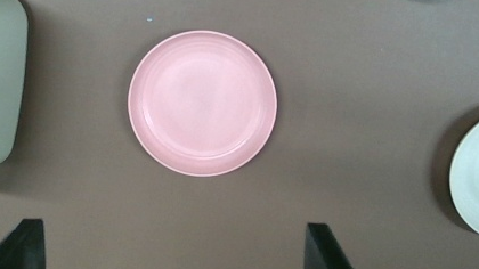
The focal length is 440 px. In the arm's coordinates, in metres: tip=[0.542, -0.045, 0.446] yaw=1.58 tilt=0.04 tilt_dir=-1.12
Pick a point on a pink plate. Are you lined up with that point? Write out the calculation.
Pink plate: at (203, 91)
Going straight down, the gripper lands at: (208, 90)
Error right in the picture ≈ -0.007 m
Error up in the picture ≈ -0.001 m
Picture right, in the arm's axes = (cos(yaw), sin(yaw)) = (cos(1.58), sin(1.58)) = (-0.009, 1.000)
Picture up, in the arm's axes = (-sin(yaw), cos(yaw)) = (-1.000, -0.009)
Move = error right × picture right + error up × picture up = -0.007 × (-0.009, 1.000) + (-0.001) × (-1.000, -0.009) = (0.001, -0.007) m
Target = tip + move = (0.542, -0.045) + (0.001, -0.007) = (0.543, -0.052) m
Length of the move = √(0.001² + (-0.007)²) = 0.007 m
Lined up (within 0.02 m)? 0.007 < 0.02, so yes
